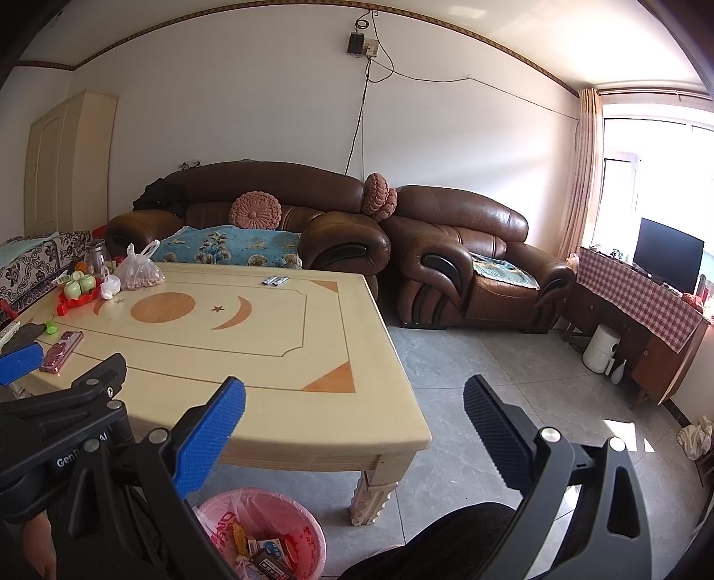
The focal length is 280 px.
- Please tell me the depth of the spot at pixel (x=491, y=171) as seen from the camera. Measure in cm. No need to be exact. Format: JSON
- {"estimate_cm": 216}
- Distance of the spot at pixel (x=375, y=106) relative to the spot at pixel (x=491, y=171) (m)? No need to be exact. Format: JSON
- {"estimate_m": 1.23}
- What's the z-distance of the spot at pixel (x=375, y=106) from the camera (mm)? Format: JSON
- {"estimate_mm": 1888}
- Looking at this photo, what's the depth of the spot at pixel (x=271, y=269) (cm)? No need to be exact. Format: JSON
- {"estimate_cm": 103}
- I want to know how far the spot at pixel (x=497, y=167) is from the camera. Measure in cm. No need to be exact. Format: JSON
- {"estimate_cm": 215}
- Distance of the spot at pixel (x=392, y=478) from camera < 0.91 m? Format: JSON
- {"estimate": true}
